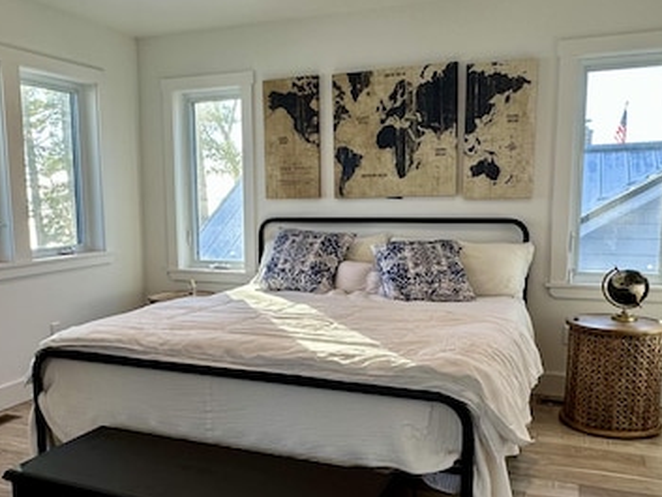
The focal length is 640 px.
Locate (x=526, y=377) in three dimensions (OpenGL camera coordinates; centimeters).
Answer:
(79, -54, -265)

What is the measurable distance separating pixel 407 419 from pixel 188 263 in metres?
3.13

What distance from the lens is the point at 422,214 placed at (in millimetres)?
4125

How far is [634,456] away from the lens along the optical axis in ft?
10.0

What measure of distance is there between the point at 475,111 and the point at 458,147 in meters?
0.23

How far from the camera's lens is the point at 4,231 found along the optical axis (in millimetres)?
3691

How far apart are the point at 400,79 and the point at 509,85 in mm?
647

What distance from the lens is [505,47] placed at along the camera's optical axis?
3.91 meters

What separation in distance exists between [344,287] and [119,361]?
1698 mm

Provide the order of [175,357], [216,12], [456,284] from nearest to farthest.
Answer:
[175,357]
[456,284]
[216,12]

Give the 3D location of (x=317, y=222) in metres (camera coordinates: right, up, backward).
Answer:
(-0.10, 0.17, -4.33)

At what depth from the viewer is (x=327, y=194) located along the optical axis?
14.2ft

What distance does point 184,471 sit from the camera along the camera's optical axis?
6.41 ft

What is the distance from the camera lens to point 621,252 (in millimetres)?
3897

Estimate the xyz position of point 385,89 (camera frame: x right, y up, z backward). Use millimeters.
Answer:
(331, 990, -4104)

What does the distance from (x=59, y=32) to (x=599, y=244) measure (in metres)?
3.58

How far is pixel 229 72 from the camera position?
4.48 metres

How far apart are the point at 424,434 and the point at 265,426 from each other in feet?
1.80

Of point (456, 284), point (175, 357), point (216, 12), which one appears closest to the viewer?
point (175, 357)

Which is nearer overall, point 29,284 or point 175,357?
point 175,357

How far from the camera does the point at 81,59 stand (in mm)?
4202

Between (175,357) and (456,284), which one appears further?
(456,284)

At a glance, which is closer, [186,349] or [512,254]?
[186,349]
